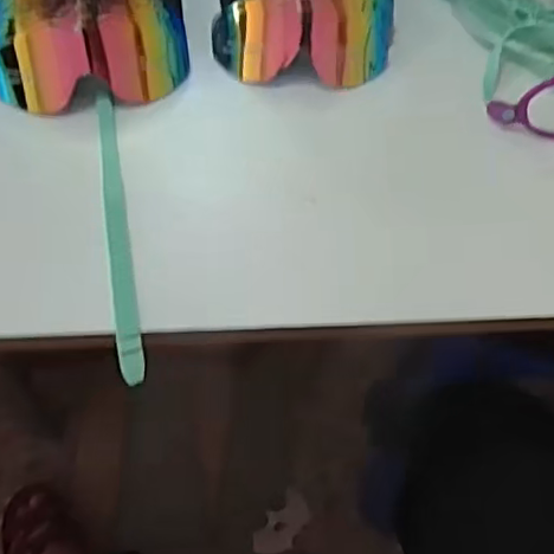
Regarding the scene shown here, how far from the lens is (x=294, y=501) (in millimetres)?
1108

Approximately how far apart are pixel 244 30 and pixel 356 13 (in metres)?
0.086

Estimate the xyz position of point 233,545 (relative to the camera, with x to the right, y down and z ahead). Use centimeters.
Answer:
(-5.5, 37.9, 105.7)

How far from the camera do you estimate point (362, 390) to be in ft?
3.893

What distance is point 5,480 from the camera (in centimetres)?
122.5

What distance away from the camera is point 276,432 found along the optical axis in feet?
3.799

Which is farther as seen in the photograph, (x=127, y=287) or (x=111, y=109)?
(x=111, y=109)

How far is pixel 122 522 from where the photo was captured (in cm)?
113.6

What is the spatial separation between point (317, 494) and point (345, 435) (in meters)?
0.102

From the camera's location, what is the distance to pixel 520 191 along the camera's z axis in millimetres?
504

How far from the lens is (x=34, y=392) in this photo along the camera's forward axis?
1.112 m

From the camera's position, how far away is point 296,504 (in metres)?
1.105

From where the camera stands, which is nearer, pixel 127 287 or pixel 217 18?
pixel 127 287

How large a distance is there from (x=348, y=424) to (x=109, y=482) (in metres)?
0.377

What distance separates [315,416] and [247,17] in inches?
30.88

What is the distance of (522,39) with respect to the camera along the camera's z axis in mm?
514

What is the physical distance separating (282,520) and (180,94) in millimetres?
765

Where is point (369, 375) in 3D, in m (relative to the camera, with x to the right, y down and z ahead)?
(0.161, 0.165, 1.194)

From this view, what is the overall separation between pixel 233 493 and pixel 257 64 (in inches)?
29.96

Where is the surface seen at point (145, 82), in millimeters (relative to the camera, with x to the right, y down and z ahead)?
(-96, -145, 528)
